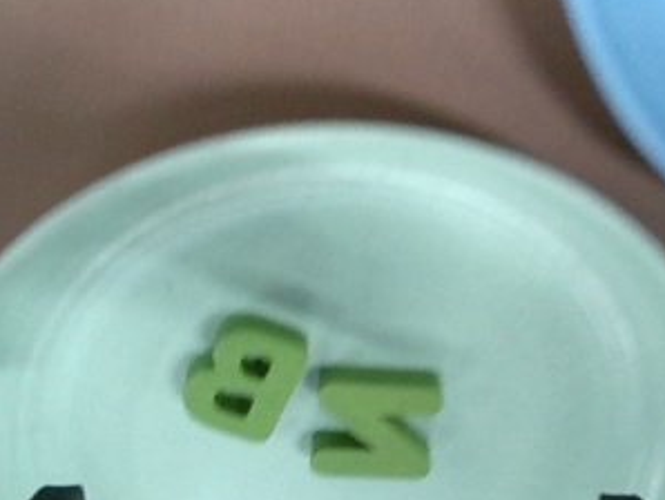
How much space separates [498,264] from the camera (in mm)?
198

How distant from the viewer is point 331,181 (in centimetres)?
18.5

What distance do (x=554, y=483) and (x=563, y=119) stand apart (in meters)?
0.099

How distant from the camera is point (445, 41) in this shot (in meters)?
0.179

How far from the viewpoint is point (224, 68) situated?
182mm

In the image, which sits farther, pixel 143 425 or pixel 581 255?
pixel 143 425

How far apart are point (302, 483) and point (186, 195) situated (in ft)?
0.288

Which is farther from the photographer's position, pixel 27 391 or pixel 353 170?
pixel 27 391

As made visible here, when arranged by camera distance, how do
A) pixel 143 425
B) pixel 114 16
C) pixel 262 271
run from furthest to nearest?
pixel 143 425 > pixel 262 271 > pixel 114 16

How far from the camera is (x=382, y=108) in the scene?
0.186 m

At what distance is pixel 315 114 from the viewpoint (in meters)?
0.187

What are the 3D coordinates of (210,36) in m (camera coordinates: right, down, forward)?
(-0.025, -0.044, 0.179)

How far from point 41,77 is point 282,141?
0.174 ft

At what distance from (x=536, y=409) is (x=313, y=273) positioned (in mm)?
68

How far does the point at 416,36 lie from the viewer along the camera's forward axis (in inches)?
7.04

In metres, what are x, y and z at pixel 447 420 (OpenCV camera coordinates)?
(0.029, 0.043, 0.219)

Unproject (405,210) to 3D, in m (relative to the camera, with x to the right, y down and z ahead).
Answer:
(0.016, -0.009, 0.191)

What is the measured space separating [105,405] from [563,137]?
12.5 centimetres

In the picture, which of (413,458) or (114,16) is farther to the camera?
(413,458)

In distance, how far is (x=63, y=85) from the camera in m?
0.184

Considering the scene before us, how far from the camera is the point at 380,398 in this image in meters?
0.206

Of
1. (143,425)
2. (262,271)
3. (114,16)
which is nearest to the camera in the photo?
(114,16)

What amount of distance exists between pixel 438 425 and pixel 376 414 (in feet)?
0.067
